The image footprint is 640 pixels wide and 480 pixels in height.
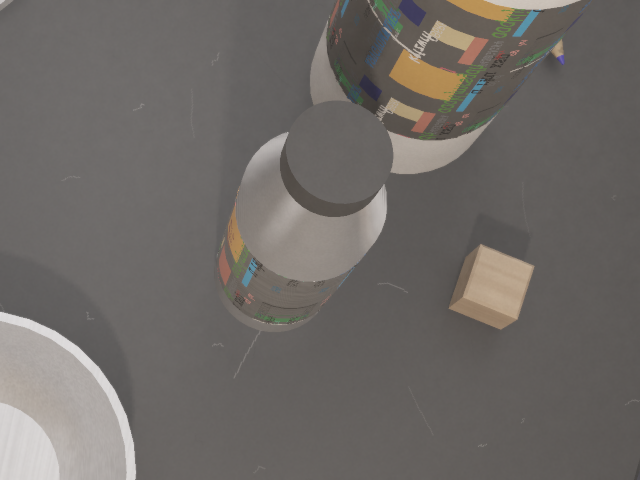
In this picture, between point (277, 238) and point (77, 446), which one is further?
point (77, 446)

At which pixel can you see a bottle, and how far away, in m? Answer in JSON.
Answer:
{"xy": [304, 216], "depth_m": 0.341}

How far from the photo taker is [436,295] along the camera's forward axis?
1.547ft

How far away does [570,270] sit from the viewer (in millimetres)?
484

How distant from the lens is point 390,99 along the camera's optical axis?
0.419m

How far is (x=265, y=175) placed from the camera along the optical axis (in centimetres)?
35.0

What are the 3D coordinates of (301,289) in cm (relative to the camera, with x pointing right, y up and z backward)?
(-0.6, -1.6, -38.6)

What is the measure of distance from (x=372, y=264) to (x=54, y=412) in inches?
5.30

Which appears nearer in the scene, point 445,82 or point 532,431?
point 445,82

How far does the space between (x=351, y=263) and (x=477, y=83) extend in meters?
0.077

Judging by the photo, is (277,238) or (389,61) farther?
(389,61)

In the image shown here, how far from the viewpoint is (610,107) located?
507 millimetres

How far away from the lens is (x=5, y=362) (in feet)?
1.384

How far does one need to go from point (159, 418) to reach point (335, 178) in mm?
157

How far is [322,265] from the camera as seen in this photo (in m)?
0.360

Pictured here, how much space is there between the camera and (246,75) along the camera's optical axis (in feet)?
1.584

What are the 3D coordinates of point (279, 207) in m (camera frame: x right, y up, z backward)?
(-0.012, 0.009, -0.345)

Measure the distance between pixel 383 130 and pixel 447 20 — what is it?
0.159 feet
